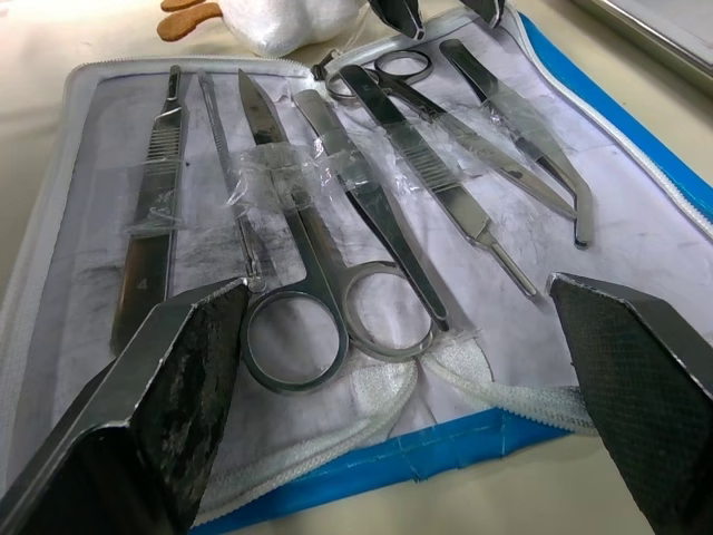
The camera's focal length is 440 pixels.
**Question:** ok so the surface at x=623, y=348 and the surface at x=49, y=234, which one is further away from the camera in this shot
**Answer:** surface at x=49, y=234

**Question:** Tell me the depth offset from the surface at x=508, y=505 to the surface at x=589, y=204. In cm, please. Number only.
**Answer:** 4.0

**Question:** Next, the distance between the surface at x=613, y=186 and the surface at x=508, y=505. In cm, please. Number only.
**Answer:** 9.1

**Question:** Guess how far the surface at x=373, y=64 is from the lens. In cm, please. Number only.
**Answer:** 17.6

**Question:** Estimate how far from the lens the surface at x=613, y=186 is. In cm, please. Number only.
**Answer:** 12.3

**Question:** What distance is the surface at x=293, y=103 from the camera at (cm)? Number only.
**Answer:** 16.0

